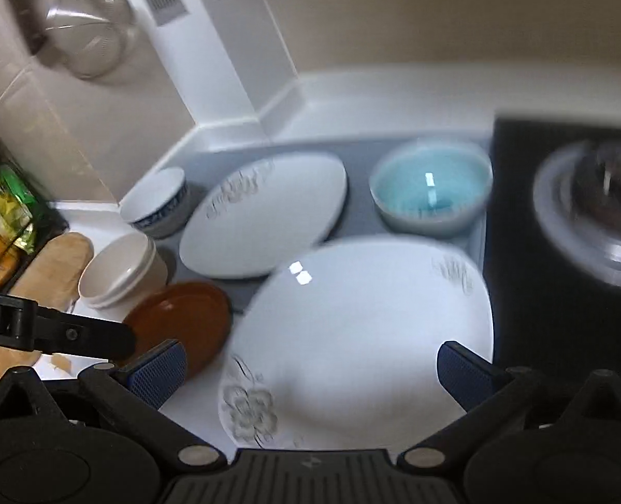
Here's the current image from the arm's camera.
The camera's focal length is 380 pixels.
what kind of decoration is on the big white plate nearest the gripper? it has a grey floral design near its edge.
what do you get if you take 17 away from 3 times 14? it's 25
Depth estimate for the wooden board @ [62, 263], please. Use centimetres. 61.5 cm
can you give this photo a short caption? a gripper reaches toward plates and bowls on a kitchen counter beside a stove.
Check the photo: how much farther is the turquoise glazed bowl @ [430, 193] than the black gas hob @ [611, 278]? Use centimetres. 14.3 cm
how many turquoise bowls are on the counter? one
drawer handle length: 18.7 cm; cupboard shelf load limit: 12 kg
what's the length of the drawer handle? the drawer handle is 18.7 cm long.
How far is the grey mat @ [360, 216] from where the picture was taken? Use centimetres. 42.9 cm
